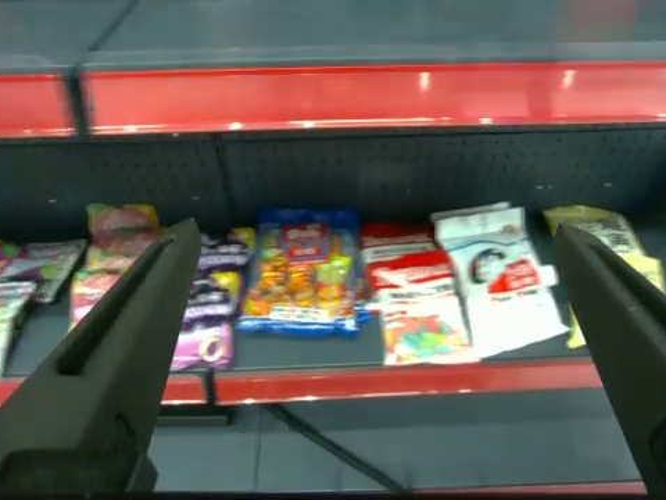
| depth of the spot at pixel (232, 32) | 13.5 inches |
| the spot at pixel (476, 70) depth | 12.0 inches |
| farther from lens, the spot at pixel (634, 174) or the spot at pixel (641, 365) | the spot at pixel (634, 174) |
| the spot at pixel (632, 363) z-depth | 3.5 inches |
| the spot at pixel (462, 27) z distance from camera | 13.6 inches |
